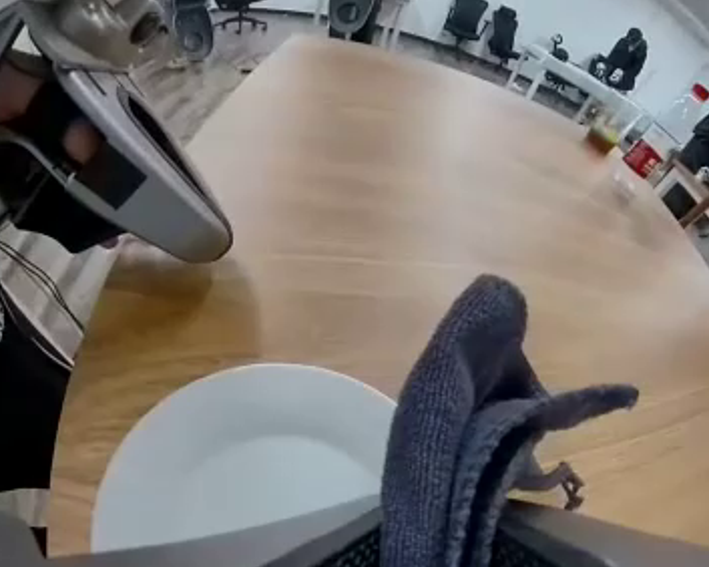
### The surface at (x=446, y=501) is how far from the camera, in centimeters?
6.4 cm

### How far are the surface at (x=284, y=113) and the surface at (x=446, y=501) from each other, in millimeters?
338 mm

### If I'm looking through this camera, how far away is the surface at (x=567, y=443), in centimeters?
12.6 cm

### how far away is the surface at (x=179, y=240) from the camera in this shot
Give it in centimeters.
13.8 cm

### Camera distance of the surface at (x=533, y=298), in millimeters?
191 mm

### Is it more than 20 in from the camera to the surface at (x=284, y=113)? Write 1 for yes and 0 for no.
0

